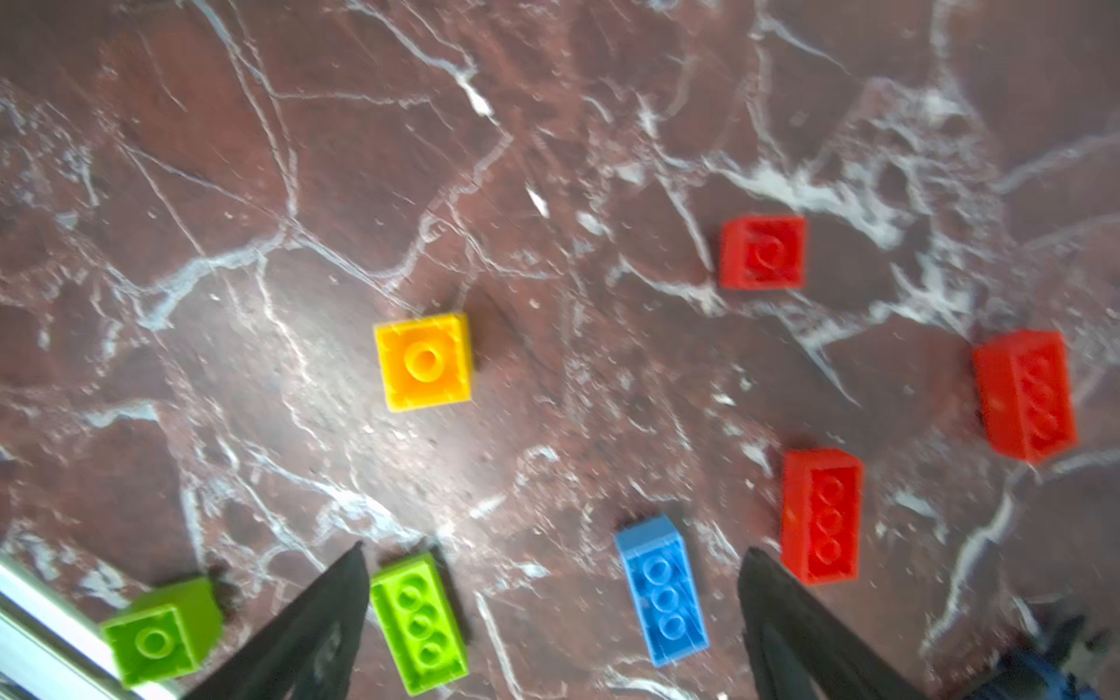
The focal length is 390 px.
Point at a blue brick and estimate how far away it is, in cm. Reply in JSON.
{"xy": [661, 591], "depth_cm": 20.8}
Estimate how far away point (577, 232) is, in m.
0.202
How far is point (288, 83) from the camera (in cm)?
17.8
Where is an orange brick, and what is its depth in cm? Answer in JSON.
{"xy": [423, 361], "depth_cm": 16.1}
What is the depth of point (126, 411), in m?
0.186
